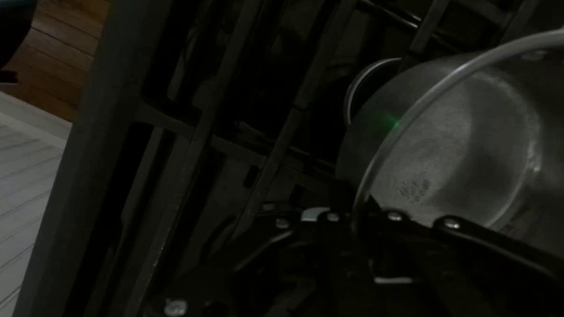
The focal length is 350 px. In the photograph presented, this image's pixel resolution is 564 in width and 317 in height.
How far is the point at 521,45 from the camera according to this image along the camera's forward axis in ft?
0.431

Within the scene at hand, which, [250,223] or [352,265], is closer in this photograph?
[352,265]

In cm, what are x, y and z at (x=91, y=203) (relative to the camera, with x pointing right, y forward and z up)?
(-12.9, 23.5, -3.1)

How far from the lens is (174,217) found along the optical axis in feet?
0.778

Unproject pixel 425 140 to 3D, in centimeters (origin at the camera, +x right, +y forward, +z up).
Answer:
(8.9, 21.5, 1.1)

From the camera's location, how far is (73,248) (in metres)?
0.243

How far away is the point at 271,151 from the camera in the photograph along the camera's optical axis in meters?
0.236

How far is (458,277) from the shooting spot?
0.088 metres

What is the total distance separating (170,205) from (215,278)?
153 millimetres

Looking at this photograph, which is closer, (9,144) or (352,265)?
(352,265)

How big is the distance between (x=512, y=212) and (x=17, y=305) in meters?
0.354

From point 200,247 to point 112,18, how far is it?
192 millimetres

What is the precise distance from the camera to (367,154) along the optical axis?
0.150m

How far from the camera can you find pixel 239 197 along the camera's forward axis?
294mm

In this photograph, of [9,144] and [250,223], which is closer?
[250,223]

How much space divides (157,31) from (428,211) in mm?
207

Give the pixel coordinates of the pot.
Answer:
(456,131)

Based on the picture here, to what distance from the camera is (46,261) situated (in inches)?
9.54
